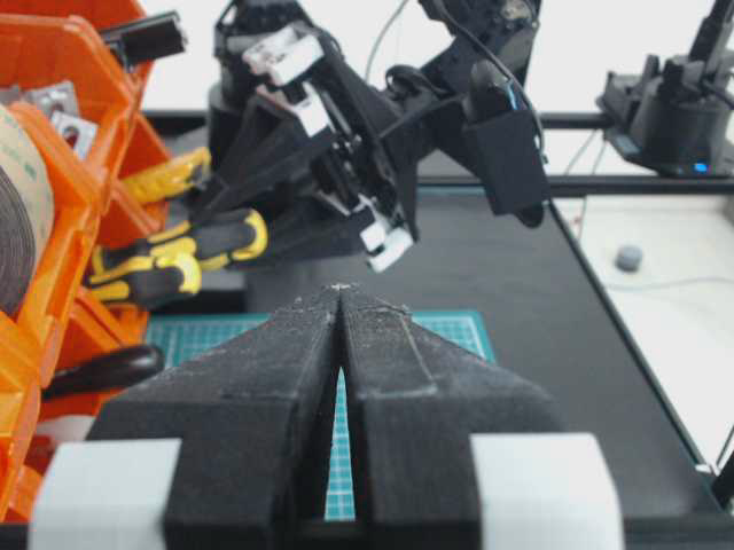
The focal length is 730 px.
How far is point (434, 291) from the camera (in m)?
0.62
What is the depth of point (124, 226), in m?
0.47
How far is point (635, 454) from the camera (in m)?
0.50
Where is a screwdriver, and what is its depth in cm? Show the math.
Position in the image: (235, 235)
Endpoints: (94, 270), (267, 230)
Apparent size = √((267 - 94)² + (270 - 230)²) = 178 px
Real size ≈ 9.2 cm
Depth = focal length · real size / apparent size = 730 · 9.2 / 178 = 37.7 cm
